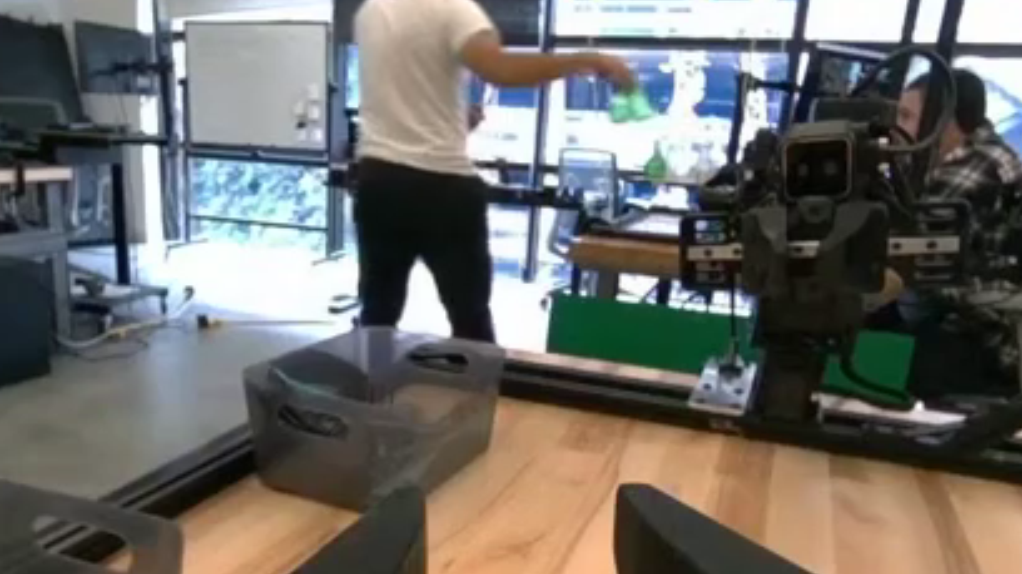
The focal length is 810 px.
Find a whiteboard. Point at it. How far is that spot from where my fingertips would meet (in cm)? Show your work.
Where the fingertips would meet: at (521, 523), depth ≈ 11.0 cm
Whiteboard: at (256, 61), depth ≈ 491.4 cm
Forward = object depth - fingertip depth = 491.4 - 11.0 = 480.4 cm
Right of the fingertips ≈ -116.1 cm
Down from the fingertips ≈ -196.1 cm
Straight-line distance = sqrt(forward^2 + right^2 + down^2) = sqrt(480.4^2 + (-116.1)^2 + (-196.1)^2) = 531.7 cm
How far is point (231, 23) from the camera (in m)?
4.906
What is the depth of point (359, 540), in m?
0.086
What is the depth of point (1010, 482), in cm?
65.0
